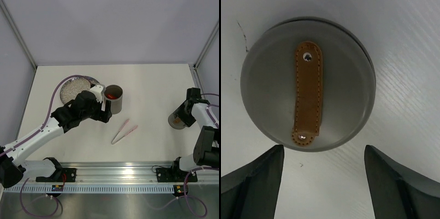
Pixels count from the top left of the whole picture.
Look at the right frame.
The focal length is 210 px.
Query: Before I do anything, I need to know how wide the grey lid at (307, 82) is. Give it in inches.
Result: 4.0in
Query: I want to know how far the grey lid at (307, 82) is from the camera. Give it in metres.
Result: 0.151m
